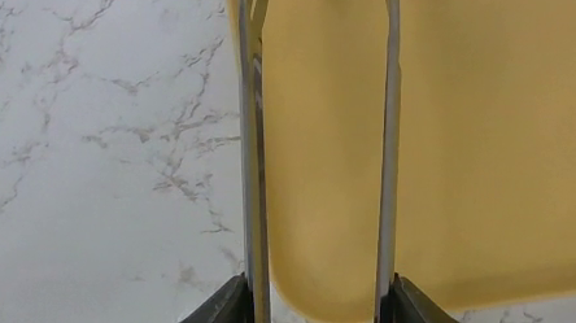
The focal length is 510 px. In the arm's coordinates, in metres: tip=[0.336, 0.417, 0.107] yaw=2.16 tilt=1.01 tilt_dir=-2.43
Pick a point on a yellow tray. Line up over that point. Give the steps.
Yellow tray: pixel (571, 47)
Going straight down, the gripper lands at: (356, 289)
Offset right in the image: about 0.099 m
Offset up in the image: about 0.107 m
Image right, in the arm's axes = (cos(yaw), sin(yaw)) = (cos(2.16), sin(2.16)) = (-0.556, 0.831)
Image up, in the arm's axes = (-sin(yaw), cos(yaw)) = (-0.831, -0.556)
Move = offset right * image right + offset up * image up = 0.099 * (-0.556, 0.831) + 0.107 * (-0.831, -0.556) = (-0.144, 0.023) m
Goal = tip + move = (0.336, 0.417) + (-0.144, 0.023) = (0.192, 0.440) m
Distance to move = sqrt((-0.144)^2 + 0.023^2) = 0.146 m
Lined up before the move (within 0.02 m)? 0.146 >= 0.02, so no
